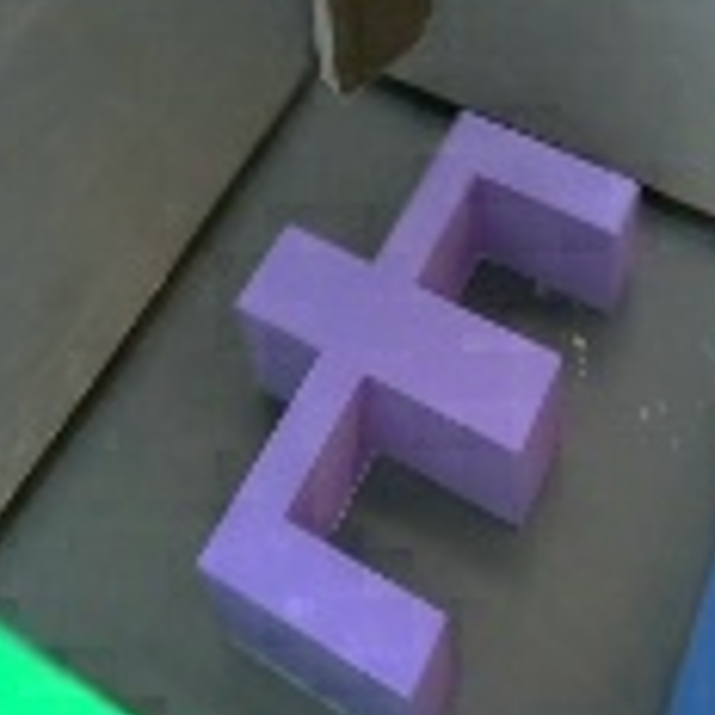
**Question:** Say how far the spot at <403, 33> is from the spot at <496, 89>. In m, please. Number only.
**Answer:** 0.189

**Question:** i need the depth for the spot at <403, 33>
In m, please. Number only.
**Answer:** 0.191

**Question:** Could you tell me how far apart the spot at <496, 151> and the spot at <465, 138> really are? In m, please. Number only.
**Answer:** 0.012

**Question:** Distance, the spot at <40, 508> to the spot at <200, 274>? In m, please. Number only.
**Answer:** 0.084

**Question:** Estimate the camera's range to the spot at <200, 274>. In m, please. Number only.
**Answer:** 0.362

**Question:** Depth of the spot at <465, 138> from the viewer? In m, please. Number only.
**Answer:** 0.336

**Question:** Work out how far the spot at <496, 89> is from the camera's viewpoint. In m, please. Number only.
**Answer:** 0.373

